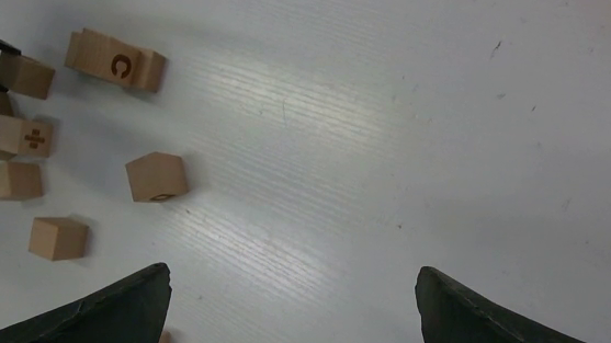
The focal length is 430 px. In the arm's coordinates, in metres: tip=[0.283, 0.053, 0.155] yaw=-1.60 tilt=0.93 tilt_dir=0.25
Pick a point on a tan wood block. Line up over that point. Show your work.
Tan wood block: pixel (19, 136)
Spot straight below the gripper: (378, 249)
Gap right in the picture ≈ -0.296 m
Gap up in the picture ≈ 0.090 m
Picture right, in the arm's axes = (cos(yaw), sin(yaw)) = (cos(-1.60), sin(-1.60)) = (-0.029, -1.000)
Picture up, in the arm's axes = (-sin(yaw), cos(yaw)) = (1.000, -0.029)
Move = gap right × picture right + gap up × picture up = -0.296 × (-0.029, -1.000) + 0.090 × (1.000, -0.029) = (0.099, 0.293) m
Target = tip + move = (0.283, 0.053) + (0.099, 0.293) = (0.382, 0.346) m
Length of the move = √(0.099² + 0.293²) = 0.309 m
Already lined up (within 0.02 m)? 0.309 ≥ 0.02, so no
